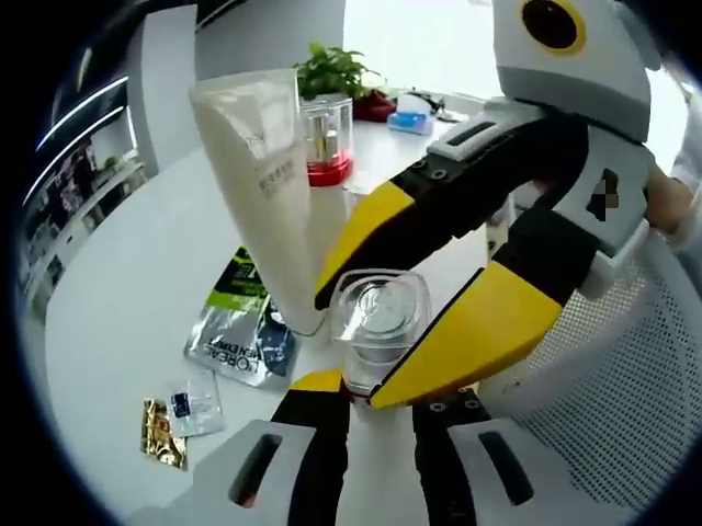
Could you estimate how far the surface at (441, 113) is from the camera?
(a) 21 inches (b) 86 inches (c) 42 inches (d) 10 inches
c
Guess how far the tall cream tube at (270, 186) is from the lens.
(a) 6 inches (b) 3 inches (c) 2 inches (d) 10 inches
b
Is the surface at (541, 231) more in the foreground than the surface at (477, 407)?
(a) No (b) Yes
b
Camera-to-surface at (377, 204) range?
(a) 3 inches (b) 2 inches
a
